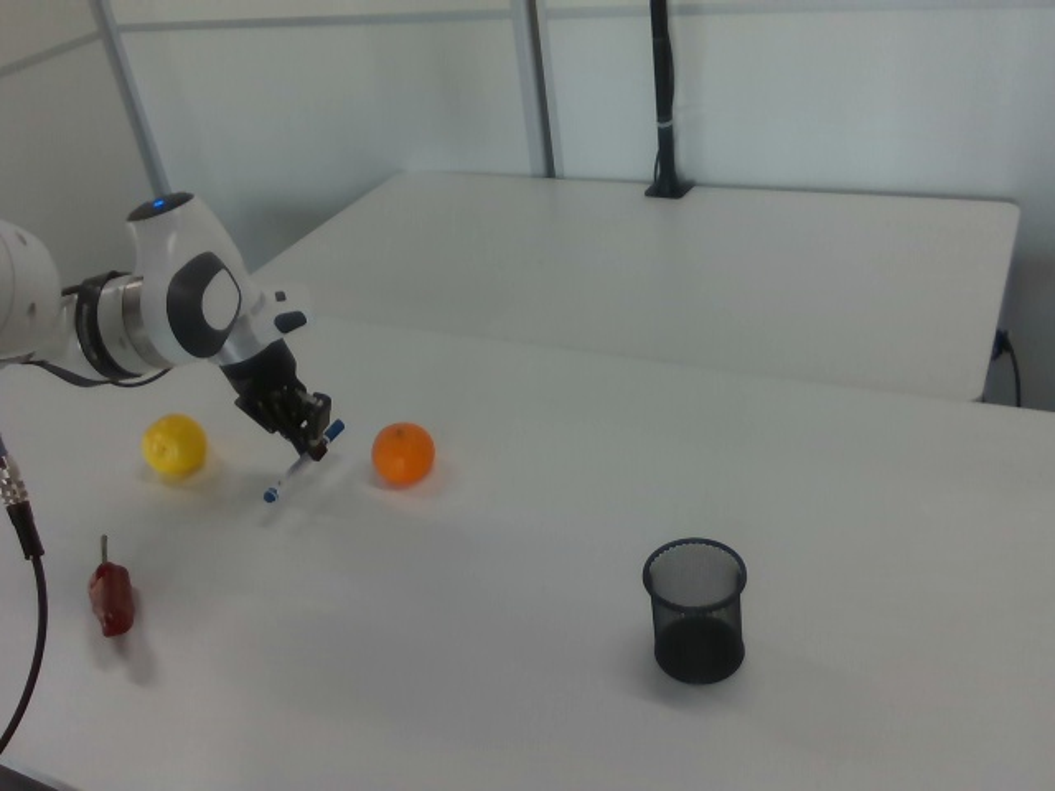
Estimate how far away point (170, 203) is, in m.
0.97
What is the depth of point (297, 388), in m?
1.13
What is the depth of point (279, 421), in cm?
117.2
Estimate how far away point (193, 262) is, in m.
0.96
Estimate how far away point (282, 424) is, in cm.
117.7
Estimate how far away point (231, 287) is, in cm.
99.1
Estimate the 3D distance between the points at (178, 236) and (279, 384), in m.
0.21
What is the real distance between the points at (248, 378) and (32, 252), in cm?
37.2
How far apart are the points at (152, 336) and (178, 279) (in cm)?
5.9
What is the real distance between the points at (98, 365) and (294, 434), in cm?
28.4
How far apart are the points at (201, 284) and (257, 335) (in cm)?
12.3
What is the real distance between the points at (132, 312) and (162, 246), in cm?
7.2
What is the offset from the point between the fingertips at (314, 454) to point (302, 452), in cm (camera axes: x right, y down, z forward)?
-1.3, -0.2, -0.6
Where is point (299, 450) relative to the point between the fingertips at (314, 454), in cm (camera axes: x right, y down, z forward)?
-1.6, -0.5, -1.1
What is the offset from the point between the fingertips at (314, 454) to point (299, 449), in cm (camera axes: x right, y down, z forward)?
-1.6, -0.7, -1.1
